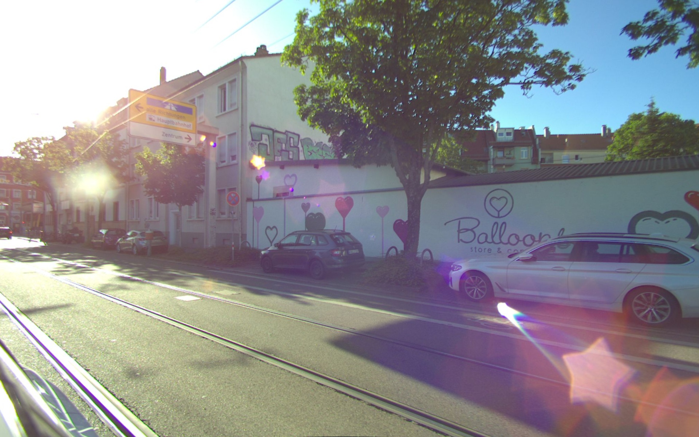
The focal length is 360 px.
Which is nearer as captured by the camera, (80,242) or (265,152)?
(265,152)

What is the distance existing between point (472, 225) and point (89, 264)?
15243 mm

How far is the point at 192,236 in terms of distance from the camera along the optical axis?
24.1 meters

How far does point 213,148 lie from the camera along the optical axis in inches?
729

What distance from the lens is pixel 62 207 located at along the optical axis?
151 ft

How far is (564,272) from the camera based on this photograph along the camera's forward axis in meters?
6.77

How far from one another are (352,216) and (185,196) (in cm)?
1000

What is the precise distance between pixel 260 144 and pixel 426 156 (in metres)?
13.4

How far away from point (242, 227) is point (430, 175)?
13149 millimetres

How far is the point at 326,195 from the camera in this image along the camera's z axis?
15.9 m

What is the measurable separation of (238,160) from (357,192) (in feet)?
28.8

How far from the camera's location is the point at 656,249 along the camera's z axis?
6108 mm

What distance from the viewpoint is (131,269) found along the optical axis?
1348cm

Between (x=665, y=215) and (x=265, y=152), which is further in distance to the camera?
(x=265, y=152)

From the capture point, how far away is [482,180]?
45.0 feet

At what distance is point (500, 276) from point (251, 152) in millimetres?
16104

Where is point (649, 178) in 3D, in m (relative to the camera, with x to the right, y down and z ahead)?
(7.42, -0.91, 8.83)

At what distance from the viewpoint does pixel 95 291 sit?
8.57 m

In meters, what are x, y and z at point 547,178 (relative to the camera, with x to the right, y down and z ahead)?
(5.73, -1.04, 10.24)

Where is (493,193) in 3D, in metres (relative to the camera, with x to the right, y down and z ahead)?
(4.64, -0.73, 11.23)

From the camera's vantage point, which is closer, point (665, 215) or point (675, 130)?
point (665, 215)

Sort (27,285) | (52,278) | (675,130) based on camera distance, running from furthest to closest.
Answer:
1. (675,130)
2. (52,278)
3. (27,285)

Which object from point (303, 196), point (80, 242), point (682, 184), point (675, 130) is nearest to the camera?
point (682, 184)
